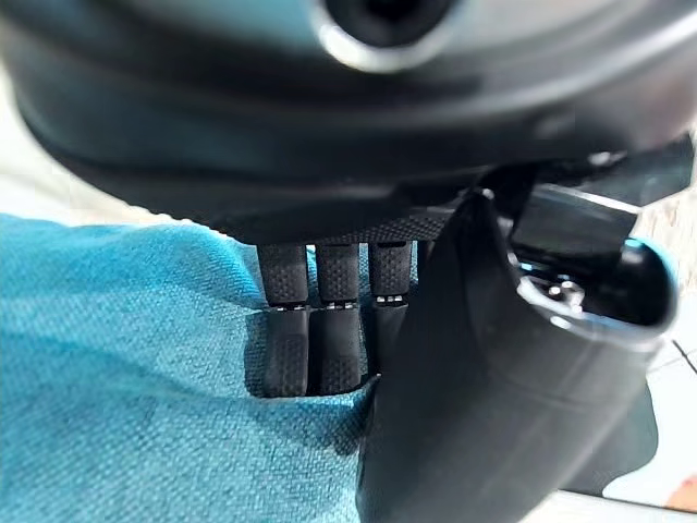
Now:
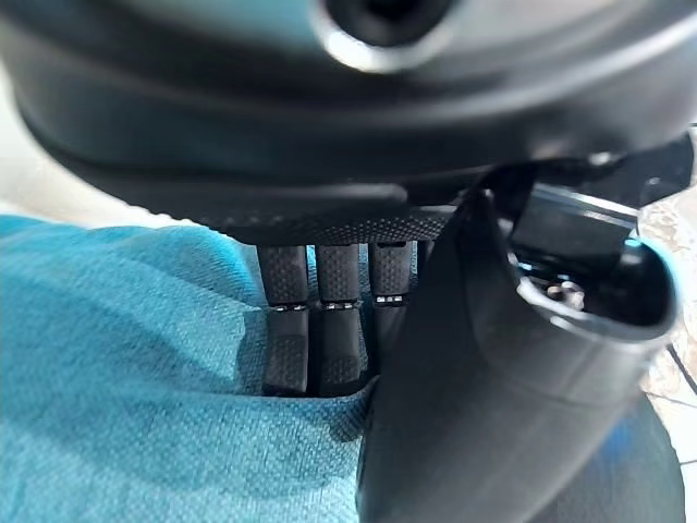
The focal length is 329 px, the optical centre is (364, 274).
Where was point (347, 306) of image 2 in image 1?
moved
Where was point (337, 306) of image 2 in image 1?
moved
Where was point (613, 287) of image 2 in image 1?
on the gripper
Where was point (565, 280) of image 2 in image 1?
on the gripper
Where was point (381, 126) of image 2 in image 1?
on the gripper
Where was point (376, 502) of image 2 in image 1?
on the gripper
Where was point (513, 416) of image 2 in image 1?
on the gripper
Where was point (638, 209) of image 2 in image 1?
on the gripper
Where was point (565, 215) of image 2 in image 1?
on the gripper
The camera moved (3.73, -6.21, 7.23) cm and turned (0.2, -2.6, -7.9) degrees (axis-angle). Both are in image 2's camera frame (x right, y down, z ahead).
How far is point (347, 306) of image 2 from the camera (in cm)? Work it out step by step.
Match in image 1: it moved, so can't triangulate
Depth: about 11.5 cm
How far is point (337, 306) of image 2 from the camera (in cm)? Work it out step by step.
Match in image 1: it moved, so can't triangulate
Depth: about 11.4 cm
